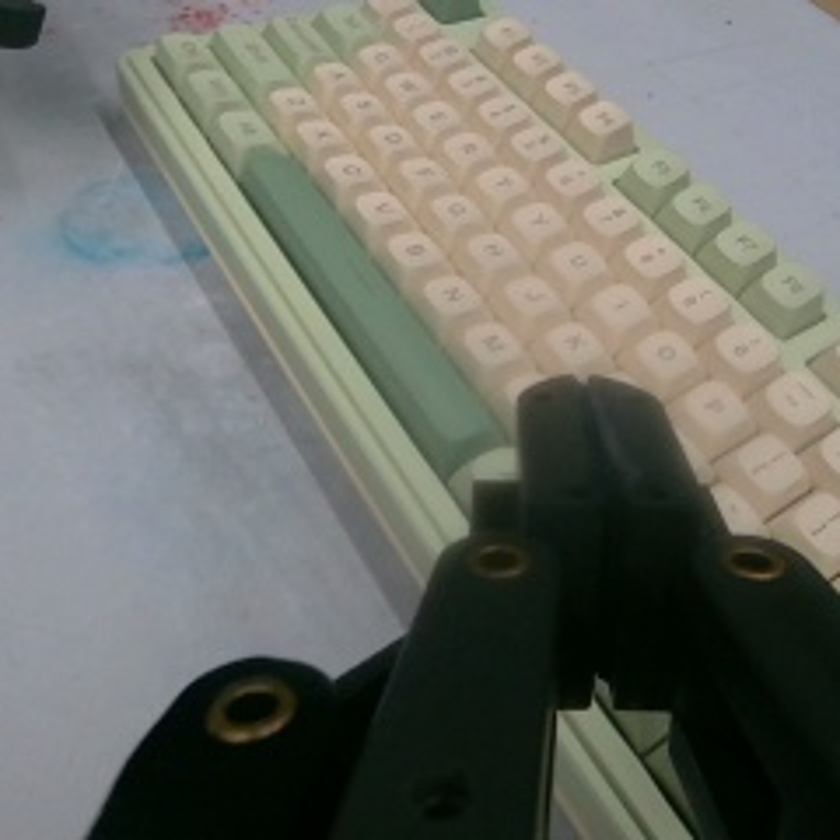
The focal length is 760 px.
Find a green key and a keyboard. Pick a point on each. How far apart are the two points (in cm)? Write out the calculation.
Green key: at (442, 411), depth ≈ 17.5 cm
Keyboard: at (474, 246), depth ≈ 20.9 cm
Offset across the image ≈ 4.6 cm
Depth offset = 20.9 - 17.5 = 3.4 cm
Distance = sqrt(offset across the image^2 + depth offset^2) = sqrt(4.6^2 + 3.4^2) = 5.7 cm
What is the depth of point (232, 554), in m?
0.175
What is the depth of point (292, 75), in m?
0.253
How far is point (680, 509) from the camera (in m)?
0.078
